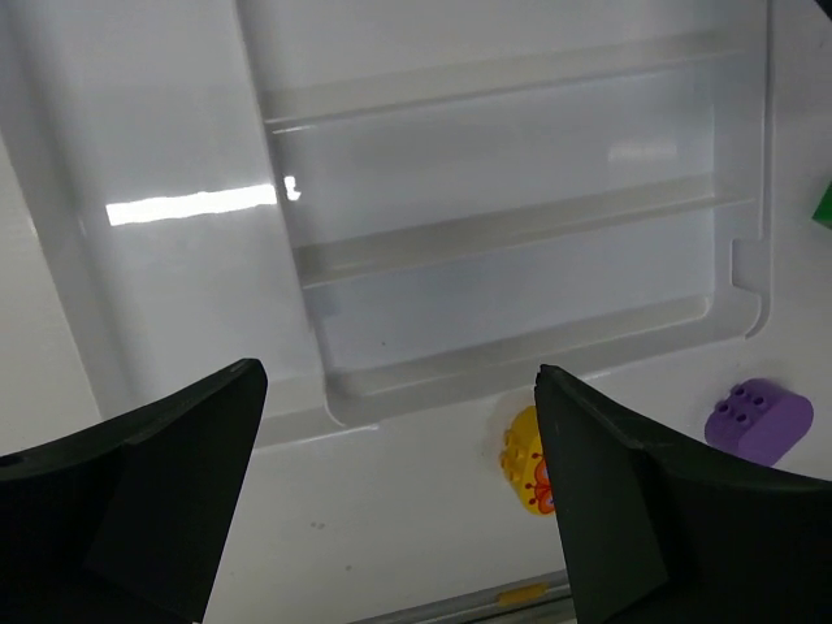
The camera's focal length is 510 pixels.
**Question:** To line up with the gripper, should the small green cube seen at column 822, row 215 travel right or left across the picture?
**Answer:** Left

**Question:** Quick one: is the purple lego seen at column 763, row 419 right or left of the gripper in the frame?
**Answer:** Right

**Question:** To get to the purple lego seen at column 763, row 419, what vertical direction in the photo does the small green cube seen at column 822, row 215 need to move in?
**Answer:** Down

**Question:** Would moving the gripper ahead by 10 cm leave its fingertips short of the purple lego seen at column 763, row 419?
**Answer:** Nope

**Question:** Would a 11 cm advance along the gripper axis leave the fingertips short of the level of the small green cube seen at column 822, row 215?
**Answer:** Yep

